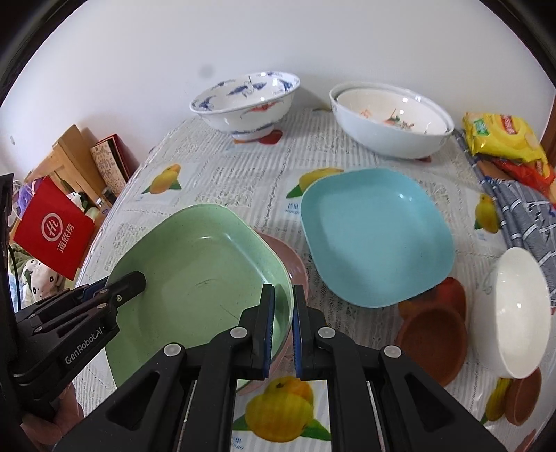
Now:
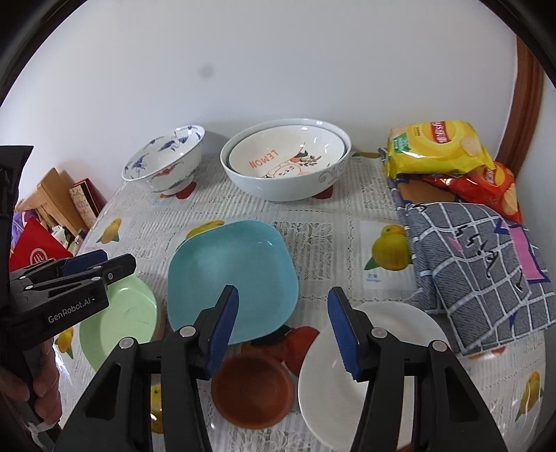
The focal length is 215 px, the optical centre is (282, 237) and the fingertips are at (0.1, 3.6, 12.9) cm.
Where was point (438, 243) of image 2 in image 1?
[524, 212]
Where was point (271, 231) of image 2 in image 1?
[410, 183]
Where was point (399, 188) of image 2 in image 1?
[479, 165]
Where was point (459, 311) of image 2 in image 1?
[544, 265]
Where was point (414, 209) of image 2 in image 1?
[503, 183]
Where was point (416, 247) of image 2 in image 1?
[506, 215]
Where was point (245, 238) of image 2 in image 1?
[383, 187]
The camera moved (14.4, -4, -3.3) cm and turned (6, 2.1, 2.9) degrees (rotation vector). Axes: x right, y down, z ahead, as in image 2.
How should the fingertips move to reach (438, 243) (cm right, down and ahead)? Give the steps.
Match in image 1: (524, 212)
Lens distortion: too large to triangulate
Depth by eye ≈ 18.0 cm
Right of the camera ≈ 16.2 cm
Down from the camera ≈ 0.6 cm
From the fingertips = (right, down, depth) - fingertips = (16.2, 0.6, 18.0) - (0.1, 3.6, 12.9) = (16.1, -3.0, 5.1) cm
Between the fingers? no
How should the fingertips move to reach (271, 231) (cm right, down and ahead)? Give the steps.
Match in image 1: (410, 183)
Lens distortion: too large to triangulate
Depth by eye ≈ 24.7 cm
Right of the camera = (x - centre x) * depth / focal length = (271 - 282) * 24.7 / 215 = -1.3 cm
Down from the camera = (y - centre y) * depth / focal length = (231 - 237) * 24.7 / 215 = -0.7 cm
From the fingertips = (right, down, depth) - fingertips = (-1.3, -0.7, 24.7) - (0.1, 3.6, 12.9) = (-1.4, -4.3, 11.8) cm
Between the fingers? no
